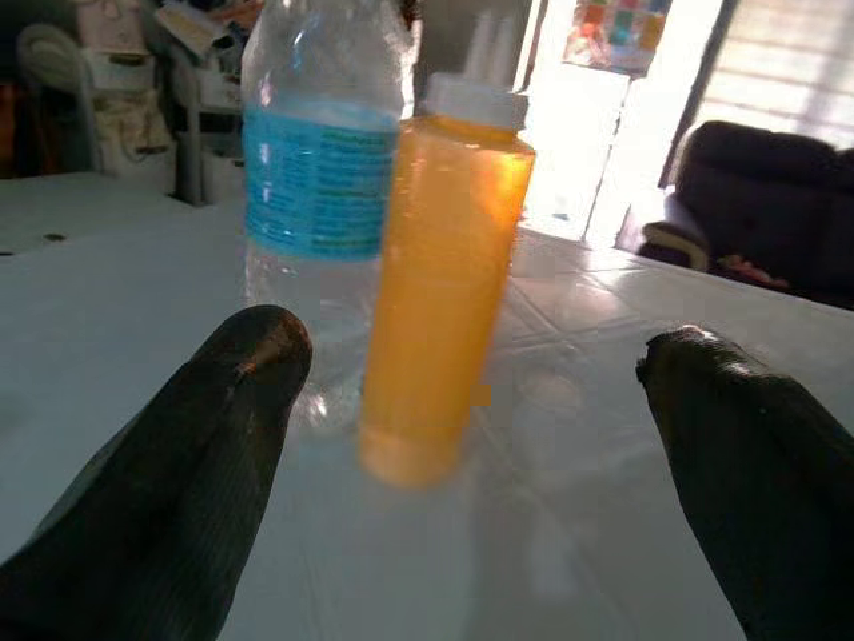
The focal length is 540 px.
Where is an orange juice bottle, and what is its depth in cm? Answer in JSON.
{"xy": [463, 166], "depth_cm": 16.6}
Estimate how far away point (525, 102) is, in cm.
17.5
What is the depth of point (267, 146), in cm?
18.4
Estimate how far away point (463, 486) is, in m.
0.23
